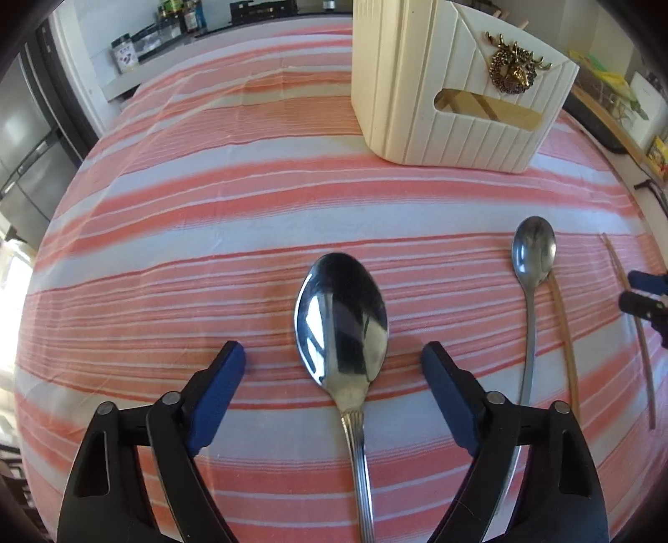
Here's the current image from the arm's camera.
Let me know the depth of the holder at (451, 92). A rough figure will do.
approximately 11 centimeters
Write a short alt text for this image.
Gripper jaws on either side of a shiny spoon on a striped tablecloth.
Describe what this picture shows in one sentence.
A robot gripper is positioned over a metal spoon on a table with a red and white striped cloth, with another spoon, thin sticks and a cream container nearby.
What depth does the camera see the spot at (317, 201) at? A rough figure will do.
approximately 15 centimeters
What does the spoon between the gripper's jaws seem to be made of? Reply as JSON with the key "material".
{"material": "metal"}
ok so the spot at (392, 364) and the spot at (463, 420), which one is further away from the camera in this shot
the spot at (392, 364)
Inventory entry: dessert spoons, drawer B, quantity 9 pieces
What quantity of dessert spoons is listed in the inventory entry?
The entry lists 9 pieces.
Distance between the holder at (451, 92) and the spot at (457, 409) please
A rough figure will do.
approximately 16 centimeters
